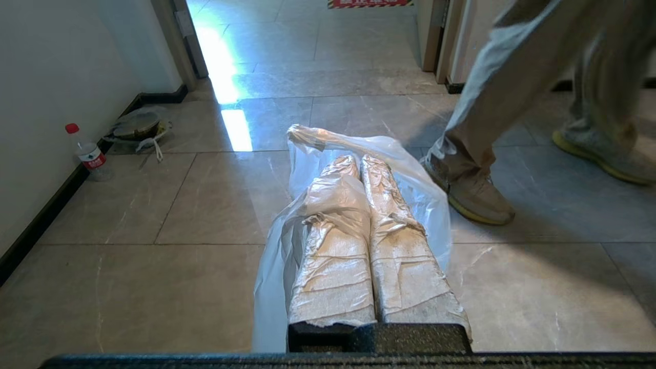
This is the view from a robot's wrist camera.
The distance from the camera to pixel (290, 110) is 1.41 m.
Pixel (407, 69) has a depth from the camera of 1.61 m.
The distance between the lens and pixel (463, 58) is 1.34 m.
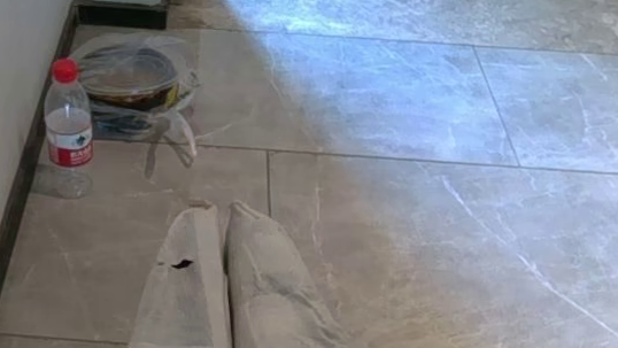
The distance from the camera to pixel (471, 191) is 1.24 m.
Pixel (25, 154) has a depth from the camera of 1.09 m.
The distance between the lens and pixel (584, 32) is 1.69 m.
